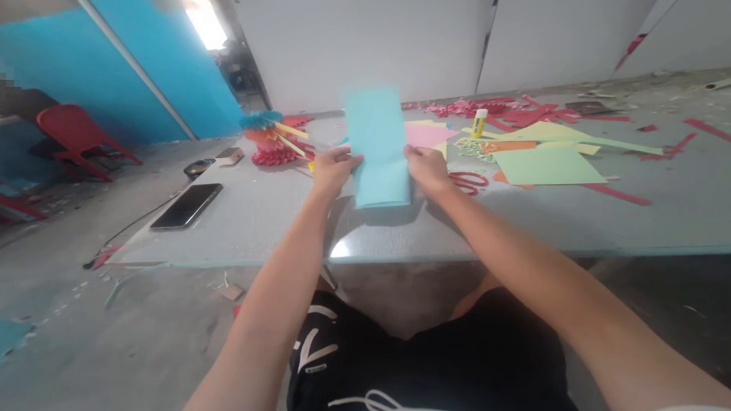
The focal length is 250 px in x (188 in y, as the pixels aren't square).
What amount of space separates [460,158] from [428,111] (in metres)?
0.425

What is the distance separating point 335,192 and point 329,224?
0.078 metres

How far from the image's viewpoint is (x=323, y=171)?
1.297 feet

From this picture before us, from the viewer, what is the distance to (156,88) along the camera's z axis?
2.684 meters

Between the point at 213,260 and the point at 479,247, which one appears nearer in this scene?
the point at 479,247

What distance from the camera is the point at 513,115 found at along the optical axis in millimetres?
747

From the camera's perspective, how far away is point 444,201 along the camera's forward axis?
1.207 ft

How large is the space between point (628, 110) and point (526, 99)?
10.48 inches

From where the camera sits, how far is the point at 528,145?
0.579 m

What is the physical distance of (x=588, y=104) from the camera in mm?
768

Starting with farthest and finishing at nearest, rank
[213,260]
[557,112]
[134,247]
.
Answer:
1. [557,112]
2. [134,247]
3. [213,260]

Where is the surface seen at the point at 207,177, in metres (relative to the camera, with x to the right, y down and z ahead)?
(-0.416, -0.098, 0.621)

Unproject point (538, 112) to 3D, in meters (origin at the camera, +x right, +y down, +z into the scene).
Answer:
(0.517, -0.374, 0.749)

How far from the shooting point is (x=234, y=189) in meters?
0.558

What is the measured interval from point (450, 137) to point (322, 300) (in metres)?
0.648

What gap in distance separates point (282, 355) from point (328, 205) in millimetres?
232

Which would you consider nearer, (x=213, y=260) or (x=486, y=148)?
(x=213, y=260)

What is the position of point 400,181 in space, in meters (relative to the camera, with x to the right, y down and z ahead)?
(0.058, -0.055, 0.426)

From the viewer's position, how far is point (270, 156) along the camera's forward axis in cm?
63.8

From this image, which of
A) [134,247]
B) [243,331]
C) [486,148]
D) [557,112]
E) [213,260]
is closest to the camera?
[243,331]

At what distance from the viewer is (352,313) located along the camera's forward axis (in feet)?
2.209

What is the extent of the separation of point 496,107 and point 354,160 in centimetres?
65.7

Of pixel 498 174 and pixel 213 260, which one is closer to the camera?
pixel 213 260
